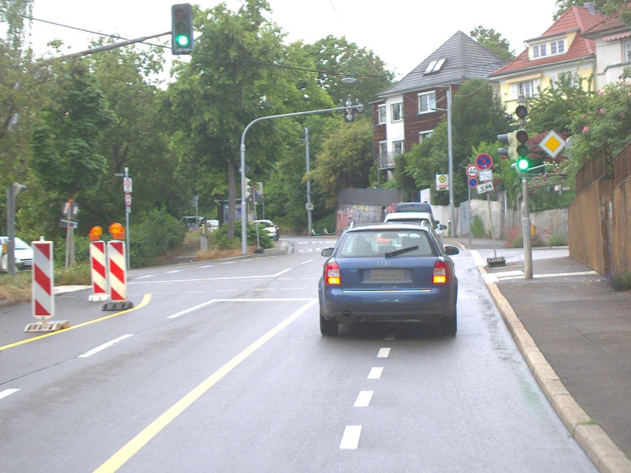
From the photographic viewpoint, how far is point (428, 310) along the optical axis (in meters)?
16.3

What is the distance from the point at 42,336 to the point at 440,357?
20.1ft

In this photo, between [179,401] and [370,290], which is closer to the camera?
[179,401]

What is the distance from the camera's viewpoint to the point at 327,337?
1800 cm

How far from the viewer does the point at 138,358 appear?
1527 cm

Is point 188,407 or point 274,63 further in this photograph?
point 274,63

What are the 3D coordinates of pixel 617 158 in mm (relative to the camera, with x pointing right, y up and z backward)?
(6073, 1553, -28005)

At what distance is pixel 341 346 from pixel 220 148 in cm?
4645

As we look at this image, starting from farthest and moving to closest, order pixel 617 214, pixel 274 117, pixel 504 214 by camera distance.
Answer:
pixel 504 214 → pixel 274 117 → pixel 617 214

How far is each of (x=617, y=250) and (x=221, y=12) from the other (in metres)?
34.6

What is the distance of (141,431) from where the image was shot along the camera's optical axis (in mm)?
10002

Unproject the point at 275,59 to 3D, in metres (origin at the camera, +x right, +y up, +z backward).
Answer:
(-1.68, 7.47, -58.88)

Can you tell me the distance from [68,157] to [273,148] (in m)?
27.3

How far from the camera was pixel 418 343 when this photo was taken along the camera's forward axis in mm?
16794

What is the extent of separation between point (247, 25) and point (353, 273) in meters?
42.7

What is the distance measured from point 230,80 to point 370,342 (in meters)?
44.2

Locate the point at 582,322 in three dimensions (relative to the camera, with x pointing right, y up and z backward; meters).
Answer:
(3.44, -1.10, -17.91)

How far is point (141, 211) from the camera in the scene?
56.7 m

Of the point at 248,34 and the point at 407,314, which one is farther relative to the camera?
the point at 248,34

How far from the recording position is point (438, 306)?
53.4 ft

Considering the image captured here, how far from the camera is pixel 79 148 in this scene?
34660mm

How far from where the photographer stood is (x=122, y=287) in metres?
27.4

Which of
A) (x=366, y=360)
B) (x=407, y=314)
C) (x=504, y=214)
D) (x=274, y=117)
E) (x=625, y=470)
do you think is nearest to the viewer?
(x=625, y=470)
